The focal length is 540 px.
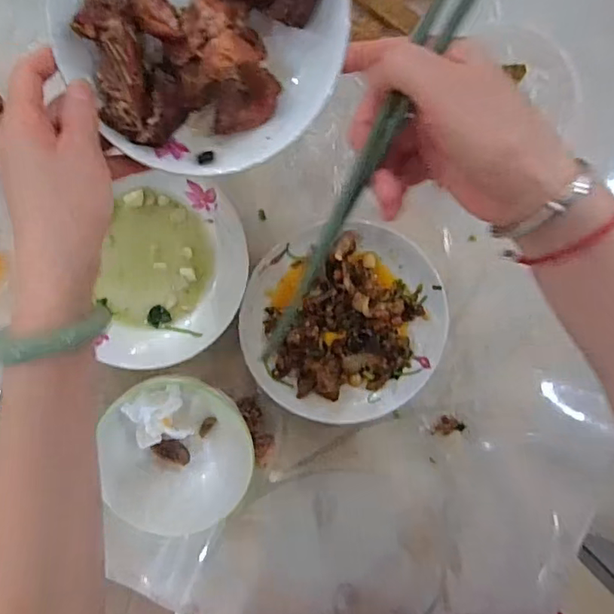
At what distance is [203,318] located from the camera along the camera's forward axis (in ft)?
1.447

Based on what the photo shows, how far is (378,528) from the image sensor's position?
515 mm

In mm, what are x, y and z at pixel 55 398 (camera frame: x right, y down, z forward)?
(-131, 47, 264)

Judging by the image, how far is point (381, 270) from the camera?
468 millimetres

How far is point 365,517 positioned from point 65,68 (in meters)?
0.439

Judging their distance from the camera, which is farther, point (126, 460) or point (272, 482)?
point (272, 482)

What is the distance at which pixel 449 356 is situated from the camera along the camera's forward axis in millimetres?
498

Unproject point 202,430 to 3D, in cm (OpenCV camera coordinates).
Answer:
(-9.3, 10.7, 46.2)

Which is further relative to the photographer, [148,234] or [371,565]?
[371,565]

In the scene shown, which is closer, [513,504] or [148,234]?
[148,234]

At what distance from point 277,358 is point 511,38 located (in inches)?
12.76

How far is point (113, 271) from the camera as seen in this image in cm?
43.2

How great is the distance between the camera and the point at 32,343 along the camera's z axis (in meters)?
0.258

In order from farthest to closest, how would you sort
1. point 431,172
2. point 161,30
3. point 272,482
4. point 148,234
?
point 272,482
point 148,234
point 431,172
point 161,30

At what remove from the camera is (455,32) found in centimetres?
28.4

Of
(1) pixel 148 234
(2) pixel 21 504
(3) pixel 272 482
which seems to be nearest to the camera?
(2) pixel 21 504

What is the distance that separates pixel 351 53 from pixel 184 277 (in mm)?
215

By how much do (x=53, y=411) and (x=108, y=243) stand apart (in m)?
0.198

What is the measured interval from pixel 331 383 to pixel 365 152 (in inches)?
8.59

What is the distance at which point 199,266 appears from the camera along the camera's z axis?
17.35 inches

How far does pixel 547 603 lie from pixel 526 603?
2.0cm

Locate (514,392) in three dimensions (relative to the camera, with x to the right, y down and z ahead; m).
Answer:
(0.174, 0.073, 0.505)

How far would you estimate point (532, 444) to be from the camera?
513 mm
